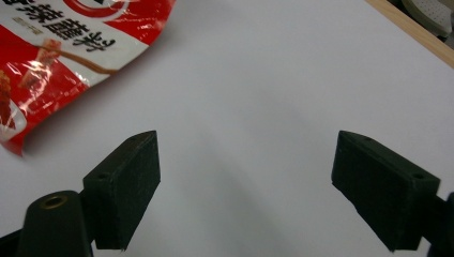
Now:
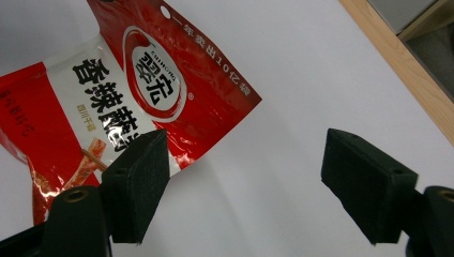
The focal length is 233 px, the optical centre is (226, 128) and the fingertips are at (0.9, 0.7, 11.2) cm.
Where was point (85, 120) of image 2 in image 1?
[27, 27]
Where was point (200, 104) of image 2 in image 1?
out of view
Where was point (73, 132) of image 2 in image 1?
[18, 36]
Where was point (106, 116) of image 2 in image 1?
[51, 25]
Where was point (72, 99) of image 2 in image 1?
[4, 14]
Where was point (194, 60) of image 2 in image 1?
out of view
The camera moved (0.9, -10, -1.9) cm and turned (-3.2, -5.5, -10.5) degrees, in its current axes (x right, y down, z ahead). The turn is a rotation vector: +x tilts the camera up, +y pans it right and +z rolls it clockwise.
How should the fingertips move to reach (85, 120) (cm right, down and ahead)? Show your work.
Match in image 1: (27, 27)
Lens distortion: small
With the camera's turn undone = (27, 27) rotated by (3.2, 5.5, 10.5) degrees = (79, -13)
Disparity in y = -13 - 120 = -133 px
Pixels from centre = -13 - 128 = -141 px
Depth = (focal length × move down - pixels from centre × move ahead) / disparity = (233 × (-10) - (-141) × (-1.9)) / (-133) = (-2330 - 267.9) / (-133) = -2597.9 / (-133) = 19.5 cm
Right of the camera = (x - centre x) × depth / focal length = (85 - 226) × 19.5 / 233 = -11.8 cm
Down from the camera = (y - centre y) × depth / focal length = (120 - 128) × 19.5 / 233 = -0.7 cm
From the fingertips = (right, down, depth) - fingertips = (-11.8, -0.7, 19.5) - (0.9, 0.7, 11.2) = (-12.7, -1.4, 8.3) cm
Between the fingers? no
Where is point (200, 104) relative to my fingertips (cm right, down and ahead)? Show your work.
Match in image 1: out of view, so can't triangulate
Depth ≈ 17.3 cm
Right of the camera = (x - centre x) × depth / focal length = (200 - 226) × 17.3 / 233 = -1.9 cm
Down from the camera = (y - centre y) × depth / focal length = (104 - 128) × 17.3 / 233 = -1.8 cm
From the fingertips = (right, down, depth) - fingertips = (-1.9, -1.8, 17.3) - (0.9, 0.7, 11.2) = (-2.8, -2.5, 6.1) cm
Between the fingers? no
